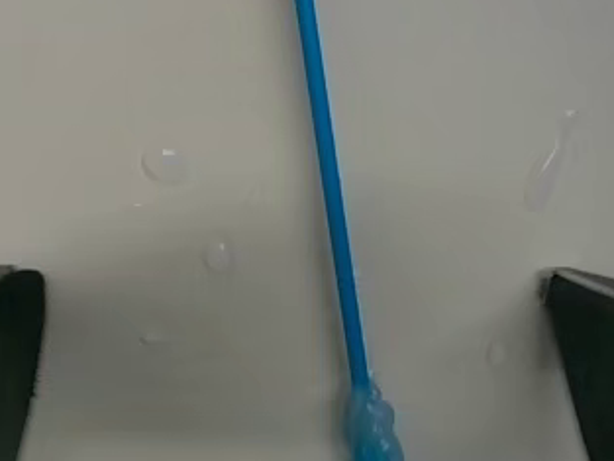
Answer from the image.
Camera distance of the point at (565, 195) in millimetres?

102

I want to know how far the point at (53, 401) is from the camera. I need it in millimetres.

100

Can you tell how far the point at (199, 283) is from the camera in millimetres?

99

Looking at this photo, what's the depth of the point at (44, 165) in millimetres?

96

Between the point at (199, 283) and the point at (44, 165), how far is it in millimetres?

25

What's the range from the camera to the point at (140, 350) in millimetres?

100

